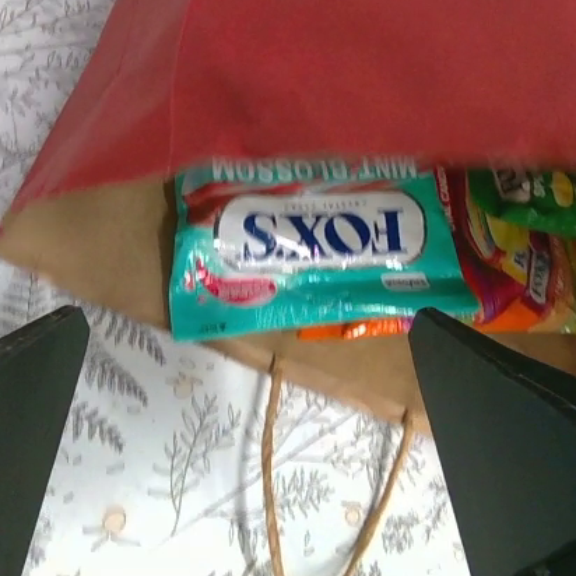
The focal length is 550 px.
left or right for the teal pouch

Right.

Along the line the hand is pointing, how far ahead of the fingertips does the paper bag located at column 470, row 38 lie (mm)?

29 mm.

Can you tell me the distance from the gripper's fingers to the tan twine handle (mm)?

155 mm.

How far left or right of the fingertips is the paper bag (mm)?

49 mm to the right.

Compute the depth of the teal pouch in camera coordinates. (Unit: mm)

224 mm.

